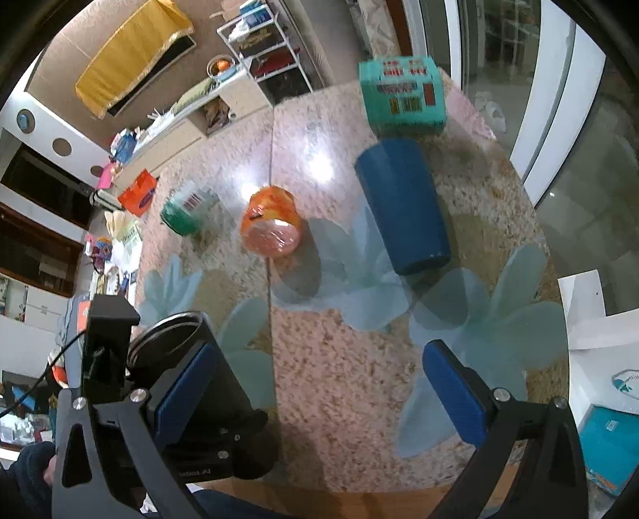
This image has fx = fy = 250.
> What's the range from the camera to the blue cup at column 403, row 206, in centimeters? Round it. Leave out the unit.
19
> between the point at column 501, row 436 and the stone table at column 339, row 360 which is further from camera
stone table at column 339, row 360
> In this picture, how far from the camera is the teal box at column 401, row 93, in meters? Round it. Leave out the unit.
0.21
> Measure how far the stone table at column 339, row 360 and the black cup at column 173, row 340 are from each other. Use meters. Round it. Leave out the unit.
0.15
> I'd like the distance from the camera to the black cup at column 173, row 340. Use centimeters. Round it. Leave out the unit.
16
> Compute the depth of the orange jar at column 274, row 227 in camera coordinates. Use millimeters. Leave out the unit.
238
